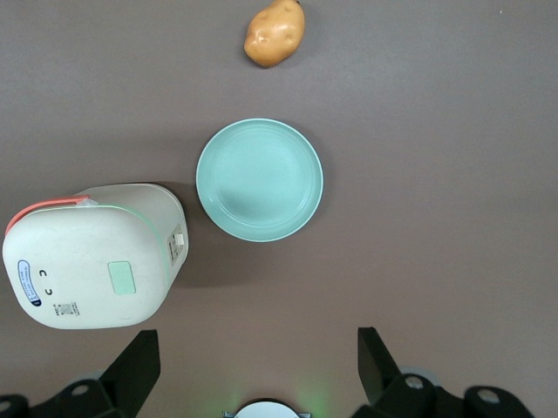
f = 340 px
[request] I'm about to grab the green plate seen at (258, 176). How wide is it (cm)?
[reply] roughly 19.8 centimetres
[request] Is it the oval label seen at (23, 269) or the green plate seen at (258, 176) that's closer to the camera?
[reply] the oval label
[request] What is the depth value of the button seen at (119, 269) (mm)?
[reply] roughly 397 millimetres
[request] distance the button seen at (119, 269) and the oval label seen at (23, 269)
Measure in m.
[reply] roughly 0.114 metres
